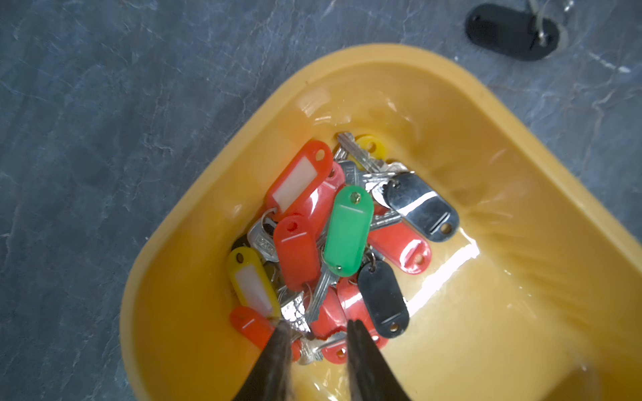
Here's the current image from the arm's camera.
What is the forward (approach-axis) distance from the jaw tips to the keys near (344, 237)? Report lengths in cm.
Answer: 3.9
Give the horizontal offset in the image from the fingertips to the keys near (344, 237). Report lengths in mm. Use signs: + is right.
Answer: +14
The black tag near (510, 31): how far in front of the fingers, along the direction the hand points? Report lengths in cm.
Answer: 9.3
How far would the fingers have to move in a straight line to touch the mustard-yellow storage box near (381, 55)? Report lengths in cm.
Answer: 10.0
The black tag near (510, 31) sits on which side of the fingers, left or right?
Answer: right
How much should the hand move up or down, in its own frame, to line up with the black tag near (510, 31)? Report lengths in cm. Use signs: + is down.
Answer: -11.2
